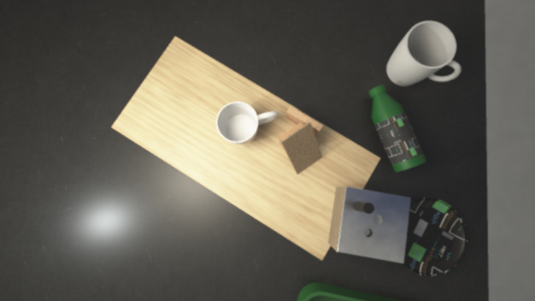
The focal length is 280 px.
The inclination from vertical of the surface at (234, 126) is 90 deg.
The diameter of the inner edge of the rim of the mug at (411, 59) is 79 millimetres.
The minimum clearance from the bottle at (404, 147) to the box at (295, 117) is 100 millimetres.
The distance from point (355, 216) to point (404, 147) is 155 millimetres.
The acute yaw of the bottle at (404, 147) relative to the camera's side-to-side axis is 70 deg.
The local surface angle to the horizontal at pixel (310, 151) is 56 deg.
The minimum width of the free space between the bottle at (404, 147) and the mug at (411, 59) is 32 millimetres.
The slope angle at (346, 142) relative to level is 1 deg.
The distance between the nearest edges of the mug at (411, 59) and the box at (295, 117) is 176 millimetres.
